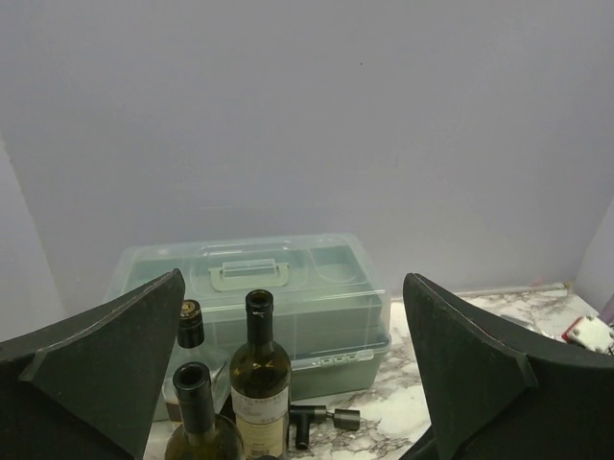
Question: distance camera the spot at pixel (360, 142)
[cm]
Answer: It's about 68.6 cm away.

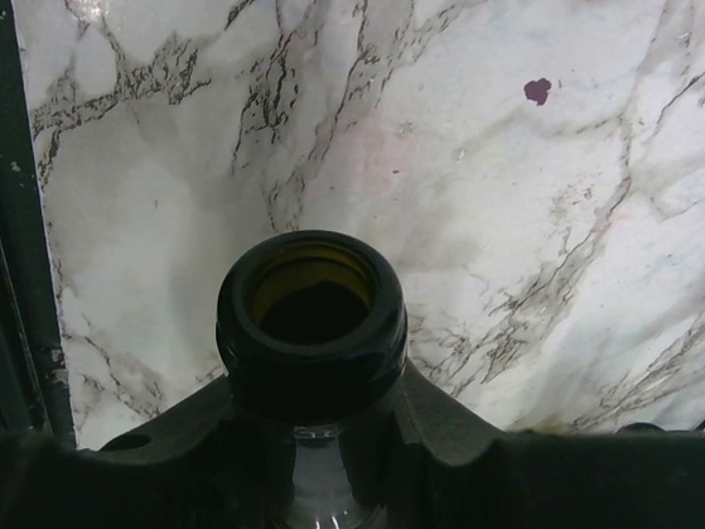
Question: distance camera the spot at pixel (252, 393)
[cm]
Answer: It's about 9.1 cm away.

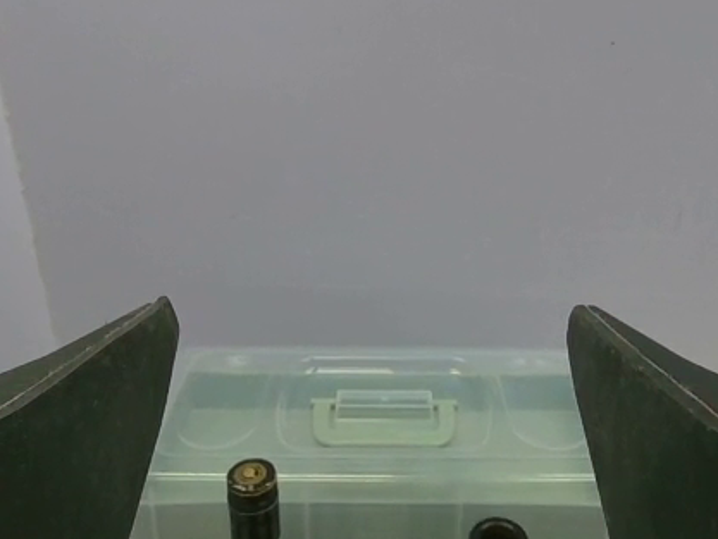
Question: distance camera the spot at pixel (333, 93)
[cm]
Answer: It's about 62.4 cm away.

